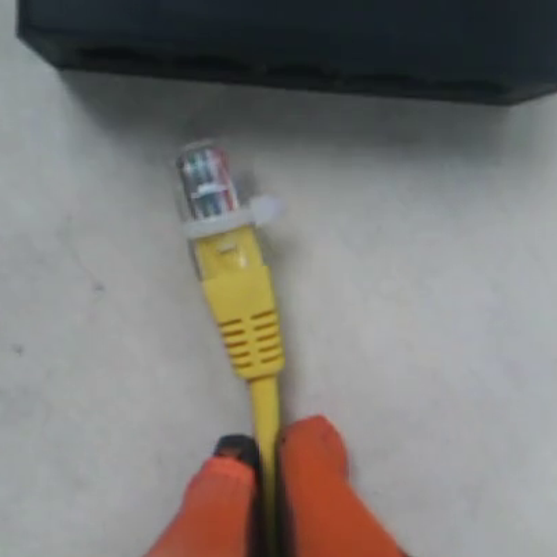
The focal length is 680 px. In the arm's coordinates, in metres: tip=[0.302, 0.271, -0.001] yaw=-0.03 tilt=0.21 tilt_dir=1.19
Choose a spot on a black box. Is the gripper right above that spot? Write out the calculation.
Black box: at (489, 51)
Spot straight below the gripper: (265, 473)
Error right in the picture ≈ 0.028 m
Error up in the picture ≈ 0.073 m
Picture right, in the arm's axes = (cos(yaw), sin(yaw)) = (cos(-0.03), sin(-0.03)) = (1.000, -0.030)
Picture up, in the arm's axes = (-sin(yaw), cos(yaw)) = (0.030, 1.000)
Move = error right * picture right + error up * picture up = 0.028 * (1.000, -0.030) + 0.073 * (0.030, 1.000) = (0.030, 0.072) m
Target = tip + move = (0.302, 0.271) + (0.030, 0.072) = (0.332, 0.343) m
Length of the move = sqrt(0.030^2 + 0.072^2) = 0.078 m
Lined up (within 0.02 m)? 0.078 >= 0.02, so no
